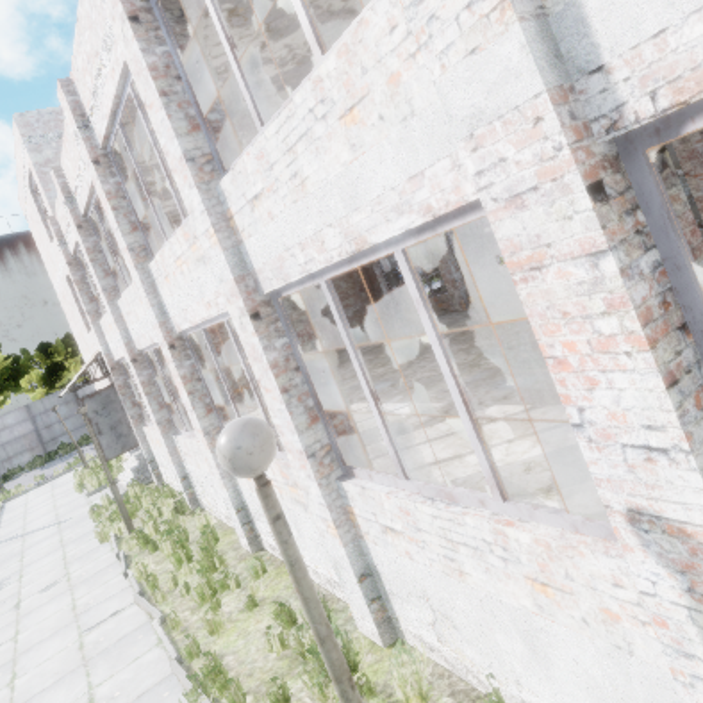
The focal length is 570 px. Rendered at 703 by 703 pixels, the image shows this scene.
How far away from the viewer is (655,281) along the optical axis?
2.48 m

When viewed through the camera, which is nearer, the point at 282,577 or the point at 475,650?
the point at 475,650

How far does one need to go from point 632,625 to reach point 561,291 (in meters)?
2.19

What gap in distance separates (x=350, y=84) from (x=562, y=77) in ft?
5.48

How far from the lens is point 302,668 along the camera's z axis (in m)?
7.16

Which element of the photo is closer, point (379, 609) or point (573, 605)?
point (573, 605)

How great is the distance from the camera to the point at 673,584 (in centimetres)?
290

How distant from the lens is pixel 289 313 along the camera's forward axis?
6.51 metres

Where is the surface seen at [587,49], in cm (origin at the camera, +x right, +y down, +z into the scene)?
(100, -128, 222)

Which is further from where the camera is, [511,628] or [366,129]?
[511,628]

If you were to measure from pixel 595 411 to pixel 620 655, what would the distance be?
1910 mm

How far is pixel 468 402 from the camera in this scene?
4.27 metres

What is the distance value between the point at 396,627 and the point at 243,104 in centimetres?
942

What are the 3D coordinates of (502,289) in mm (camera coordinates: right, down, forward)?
(4766, -2031, 17760)

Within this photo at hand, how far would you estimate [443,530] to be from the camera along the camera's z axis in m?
5.04

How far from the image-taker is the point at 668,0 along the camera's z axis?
6.24 feet

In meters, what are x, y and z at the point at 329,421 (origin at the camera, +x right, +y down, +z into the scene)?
(-0.24, 0.73, 6.55)

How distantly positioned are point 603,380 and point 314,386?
412 cm

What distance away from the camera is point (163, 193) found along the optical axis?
51.2 feet

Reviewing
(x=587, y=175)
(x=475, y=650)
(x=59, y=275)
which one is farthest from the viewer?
(x=59, y=275)

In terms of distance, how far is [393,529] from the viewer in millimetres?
5869

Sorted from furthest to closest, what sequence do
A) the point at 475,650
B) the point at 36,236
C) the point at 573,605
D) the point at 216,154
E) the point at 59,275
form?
1. the point at 36,236
2. the point at 59,275
3. the point at 216,154
4. the point at 475,650
5. the point at 573,605

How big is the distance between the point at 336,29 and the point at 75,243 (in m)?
10.7
